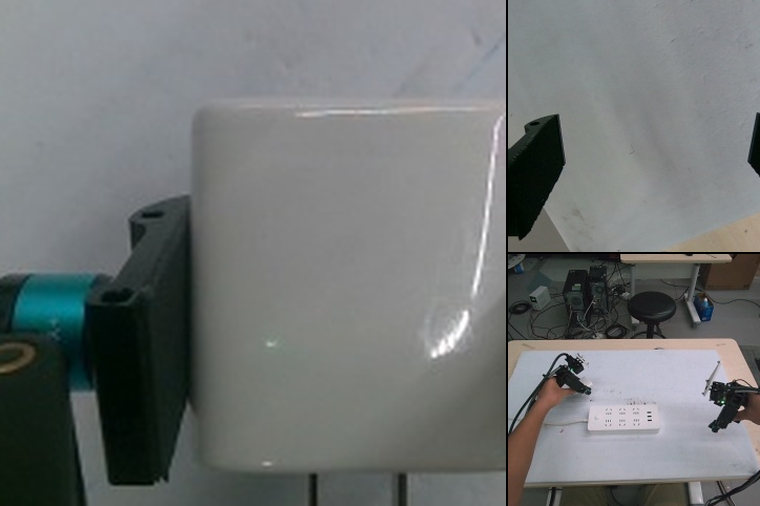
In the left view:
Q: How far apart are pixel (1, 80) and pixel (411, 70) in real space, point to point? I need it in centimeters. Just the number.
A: 9.1
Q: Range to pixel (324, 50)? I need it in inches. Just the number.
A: 5.4
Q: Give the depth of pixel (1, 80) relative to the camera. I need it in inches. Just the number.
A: 5.6
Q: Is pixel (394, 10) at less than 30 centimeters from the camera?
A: yes
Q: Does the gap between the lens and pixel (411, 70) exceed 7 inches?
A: no
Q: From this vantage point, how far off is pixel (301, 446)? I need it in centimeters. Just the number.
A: 8.7
